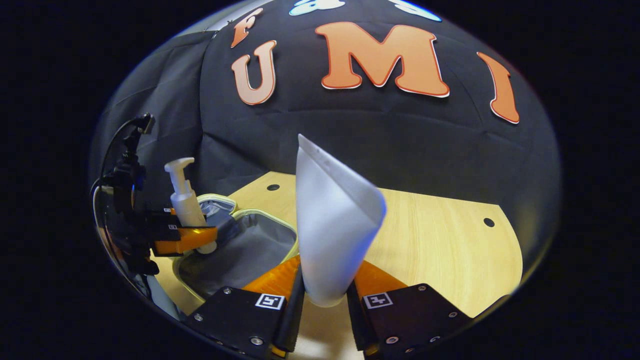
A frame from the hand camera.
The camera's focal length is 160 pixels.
- estimated 3D distance, the point at (256, 98) to the white tube @ (335, 225): 632 mm
- camera depth of the white tube @ (335, 225): 82 mm
- distance from camera to the light wooden table @ (440, 250): 287 mm
- Euclidean distance the suitcase @ (245, 250) to the light wooden table @ (440, 250): 481 mm
- the point at (200, 256)–the point at (393, 71) distance: 740 mm
- the suitcase @ (245, 250)/the point at (375, 109) farther from lens: the point at (375, 109)
- closer to viewer the point at (408, 154) vs the point at (200, 256): the point at (200, 256)
